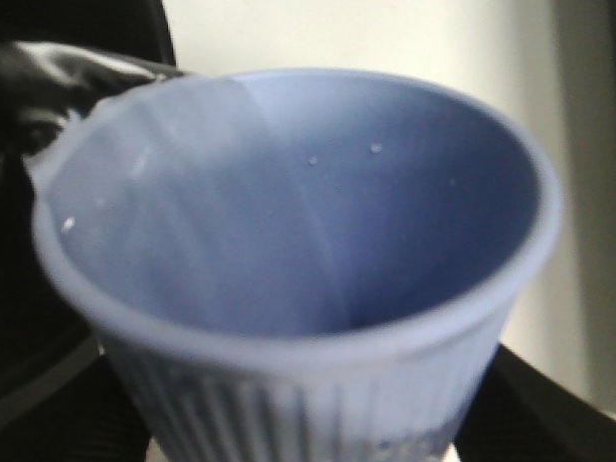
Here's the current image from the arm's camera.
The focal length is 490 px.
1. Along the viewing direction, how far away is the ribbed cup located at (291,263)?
From where the picture was taken, the ribbed cup located at (291,263) is about 132 millimeters away.
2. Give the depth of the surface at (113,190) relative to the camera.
Relative to the camera, the surface at (113,190) sits at a depth of 94 millimeters.
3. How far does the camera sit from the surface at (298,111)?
The surface at (298,111) is at a depth of 112 millimeters.
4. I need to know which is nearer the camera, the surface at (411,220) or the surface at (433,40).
Of the two, the surface at (411,220) and the surface at (433,40), the one nearest the camera is the surface at (411,220).
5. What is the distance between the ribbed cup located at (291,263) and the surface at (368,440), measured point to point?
The segment joining the ribbed cup located at (291,263) and the surface at (368,440) has a length of 70 millimeters.
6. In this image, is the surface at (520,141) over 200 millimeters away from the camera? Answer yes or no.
No.
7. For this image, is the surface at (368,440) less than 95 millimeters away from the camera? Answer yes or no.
Yes.
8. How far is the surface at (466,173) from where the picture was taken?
The camera sees the surface at (466,173) at a depth of 96 millimeters.
